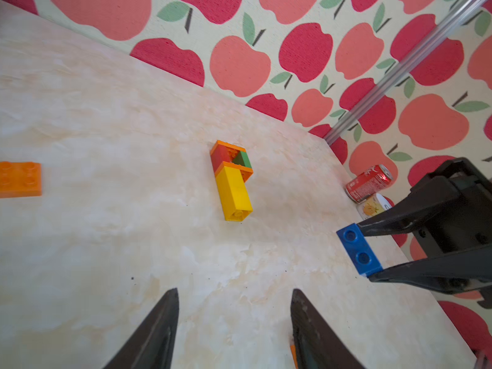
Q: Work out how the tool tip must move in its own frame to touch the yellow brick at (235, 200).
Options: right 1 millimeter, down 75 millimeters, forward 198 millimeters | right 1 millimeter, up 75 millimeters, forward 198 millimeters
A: right 1 millimeter, down 75 millimeters, forward 198 millimeters
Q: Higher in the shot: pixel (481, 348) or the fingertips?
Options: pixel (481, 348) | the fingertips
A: the fingertips
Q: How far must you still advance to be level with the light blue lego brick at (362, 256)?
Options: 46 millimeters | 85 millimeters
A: 46 millimeters
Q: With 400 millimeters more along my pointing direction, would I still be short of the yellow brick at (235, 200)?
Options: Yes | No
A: No
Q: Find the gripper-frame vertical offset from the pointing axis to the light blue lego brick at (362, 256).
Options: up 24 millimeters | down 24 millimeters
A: down 24 millimeters
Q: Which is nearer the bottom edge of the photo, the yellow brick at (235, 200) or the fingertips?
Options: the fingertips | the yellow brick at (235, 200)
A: the fingertips
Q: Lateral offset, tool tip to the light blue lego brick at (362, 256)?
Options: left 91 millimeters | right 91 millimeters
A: right 91 millimeters
